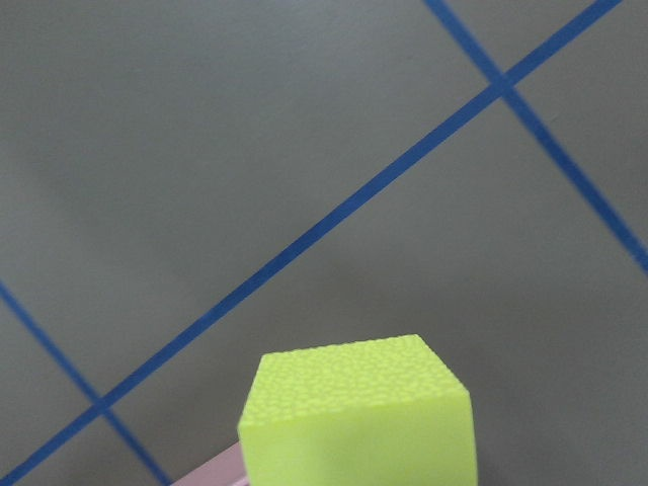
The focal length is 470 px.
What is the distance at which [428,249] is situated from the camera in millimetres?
323

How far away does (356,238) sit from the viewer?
0.329 m

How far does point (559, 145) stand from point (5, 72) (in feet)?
1.319

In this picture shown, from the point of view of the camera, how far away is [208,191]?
0.340 metres

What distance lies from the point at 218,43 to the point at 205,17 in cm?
1.9

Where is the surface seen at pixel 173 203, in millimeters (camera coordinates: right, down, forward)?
(-111, -28, 345)

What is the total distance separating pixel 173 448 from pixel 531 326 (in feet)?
0.939

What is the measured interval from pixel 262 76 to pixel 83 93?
0.137m

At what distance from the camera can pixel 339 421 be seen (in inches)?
4.10

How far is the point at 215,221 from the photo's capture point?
0.342 metres

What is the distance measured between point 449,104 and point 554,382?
7.97 inches

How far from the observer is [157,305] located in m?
0.357

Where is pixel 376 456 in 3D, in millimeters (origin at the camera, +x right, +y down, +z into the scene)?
(12, 48, 104)

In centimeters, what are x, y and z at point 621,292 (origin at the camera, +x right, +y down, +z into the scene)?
(19.6, 3.4, 30.7)

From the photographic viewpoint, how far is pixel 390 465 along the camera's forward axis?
10.3 cm

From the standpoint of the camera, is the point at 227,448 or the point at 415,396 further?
the point at 227,448

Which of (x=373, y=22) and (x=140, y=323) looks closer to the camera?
(x=373, y=22)

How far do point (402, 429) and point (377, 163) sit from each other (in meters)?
0.238

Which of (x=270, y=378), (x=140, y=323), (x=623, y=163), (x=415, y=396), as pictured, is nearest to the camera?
(x=415, y=396)

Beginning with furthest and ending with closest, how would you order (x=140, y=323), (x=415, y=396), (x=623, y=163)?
(x=140, y=323), (x=623, y=163), (x=415, y=396)

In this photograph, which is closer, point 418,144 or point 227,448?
point 418,144

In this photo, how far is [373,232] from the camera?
32.7 cm

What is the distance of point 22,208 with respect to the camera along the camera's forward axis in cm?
36.4
